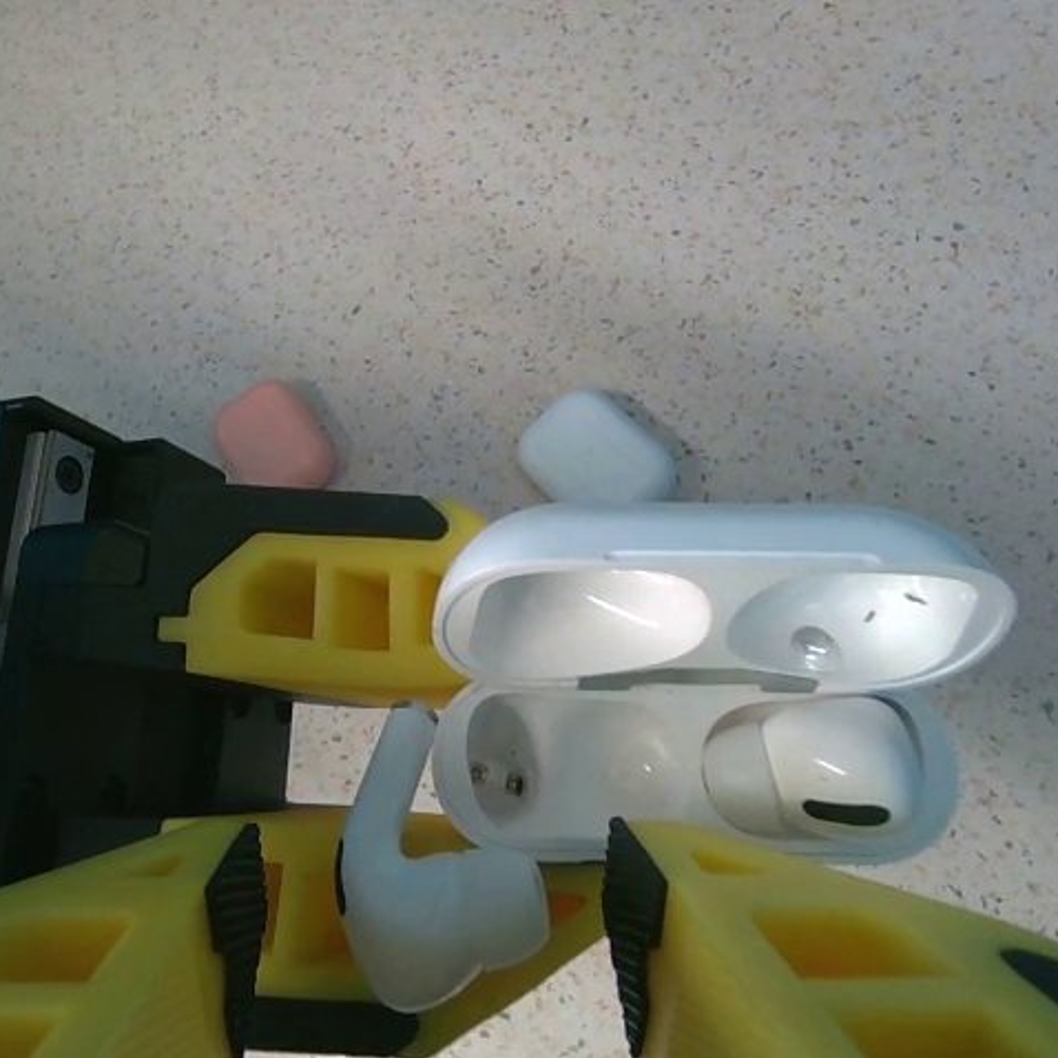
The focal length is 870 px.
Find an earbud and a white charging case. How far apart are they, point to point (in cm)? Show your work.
Earbud: at (826, 769), depth ≈ 9.1 cm
White charging case: at (629, 631), depth ≈ 9.4 cm
Offset in the image plane ≈ 2.5 cm
Depth offset = 9.4 - 9.1 = 0.3 cm
Straight-line distance = √(offset in the image plane² + depth offset²) = √(2.5² + 0.3²) = 2.5 cm
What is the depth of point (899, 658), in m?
0.094
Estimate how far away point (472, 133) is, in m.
0.429
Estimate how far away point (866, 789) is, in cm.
9.0
